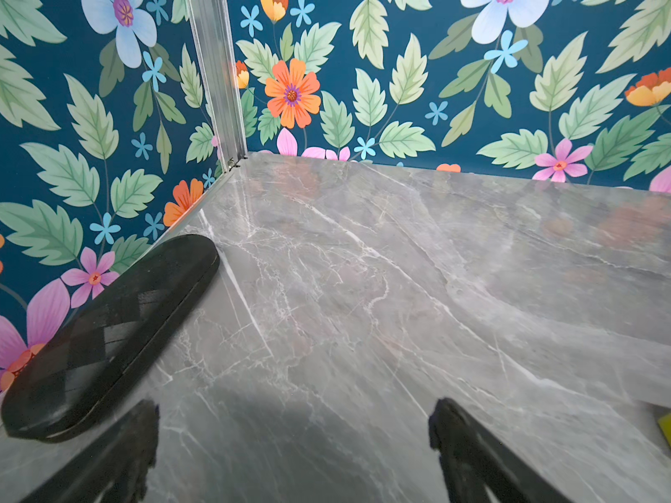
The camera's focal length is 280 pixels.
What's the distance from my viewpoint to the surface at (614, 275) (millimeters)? 284 millimeters
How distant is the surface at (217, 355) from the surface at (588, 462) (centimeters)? 22.8 centimeters
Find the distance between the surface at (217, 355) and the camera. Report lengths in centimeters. 19.7 centimeters
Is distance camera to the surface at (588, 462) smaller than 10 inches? Yes
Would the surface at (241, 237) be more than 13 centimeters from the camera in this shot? Yes
